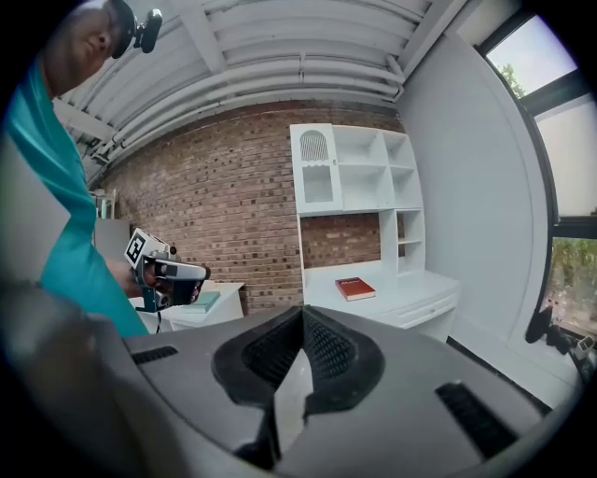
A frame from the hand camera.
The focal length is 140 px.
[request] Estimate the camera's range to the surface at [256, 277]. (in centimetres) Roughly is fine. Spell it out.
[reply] One hundred twenty-two centimetres
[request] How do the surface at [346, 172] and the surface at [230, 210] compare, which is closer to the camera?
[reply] The surface at [346, 172]
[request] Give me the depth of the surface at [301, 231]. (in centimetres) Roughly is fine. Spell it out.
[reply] One hundred twenty-one centimetres
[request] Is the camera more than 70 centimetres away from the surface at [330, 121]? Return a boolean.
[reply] True
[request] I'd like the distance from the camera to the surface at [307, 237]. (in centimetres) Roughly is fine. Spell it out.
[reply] One hundred twenty-two centimetres
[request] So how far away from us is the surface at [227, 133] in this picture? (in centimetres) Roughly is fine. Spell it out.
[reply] One hundred fourteen centimetres
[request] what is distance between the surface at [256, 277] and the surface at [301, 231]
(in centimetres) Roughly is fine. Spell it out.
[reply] Fifty-nine centimetres
